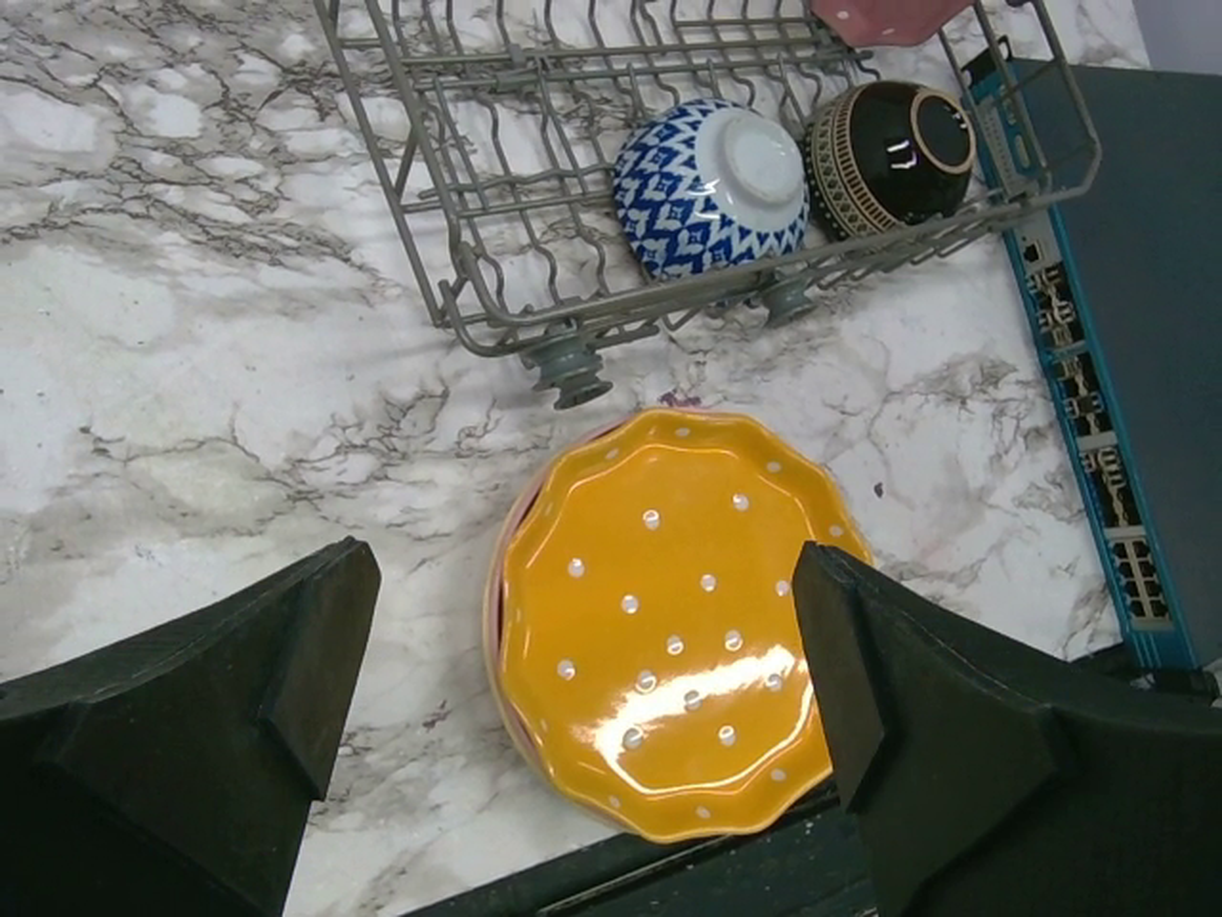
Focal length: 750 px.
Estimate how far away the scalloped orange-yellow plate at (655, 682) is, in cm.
33.8
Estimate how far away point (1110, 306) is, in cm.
52.5
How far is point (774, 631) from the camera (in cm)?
37.3
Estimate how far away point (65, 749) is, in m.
0.068
